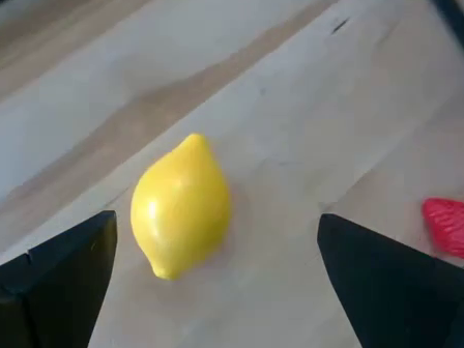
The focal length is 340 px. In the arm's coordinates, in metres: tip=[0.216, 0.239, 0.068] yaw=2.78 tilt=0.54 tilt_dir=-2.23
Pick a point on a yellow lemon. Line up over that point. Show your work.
Yellow lemon: at (180, 203)
Spot straight below the gripper: (203, 233)
Offset right in the image ≈ -0.010 m
Offset up in the image ≈ 0.011 m
Image right, in the arm's axes = (cos(yaw), sin(yaw)) = (cos(2.78), sin(2.78)) = (-0.935, 0.354)
Image up, in the arm's axes = (-sin(yaw), cos(yaw)) = (-0.354, -0.935)
Move = offset right × image right + offset up × image up = -0.010 × (-0.935, 0.354) + 0.011 × (-0.354, -0.935) = (0.005, -0.014) m
Goal = tip + move = (0.216, 0.239) + (0.005, -0.014) = (0.221, 0.225) m
Length of the move = √(0.005² + (-0.014)²) = 0.015 m
Lined up before moving (within 0.02 m)? 0.015 < 0.02, so yes
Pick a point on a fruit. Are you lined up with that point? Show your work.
Fruit: at (463, 224)
Spot straight below the gripper: (203, 233)
Offset right in the image ≈ 0.147 m
Offset up in the image ≈ 0.004 m
Image right, in the arm's axes = (cos(yaw), sin(yaw)) = (cos(2.78), sin(2.78)) = (-0.935, 0.354)
Image up, in the arm's axes = (-sin(yaw), cos(yaw)) = (-0.354, -0.935)
Move = offset right × image right + offset up × image up = 0.147 × (-0.935, 0.354) + 0.004 × (-0.354, -0.935) = (-0.139, 0.048) m
Goal = tip + move = (0.216, 0.239) + (-0.139, 0.048) = (0.077, 0.287) m
Length of the move = √((-0.139)² + 0.048²) = 0.147 m
Lined up (within 0.02 m)? 0.147 ≥ 0.02, so no
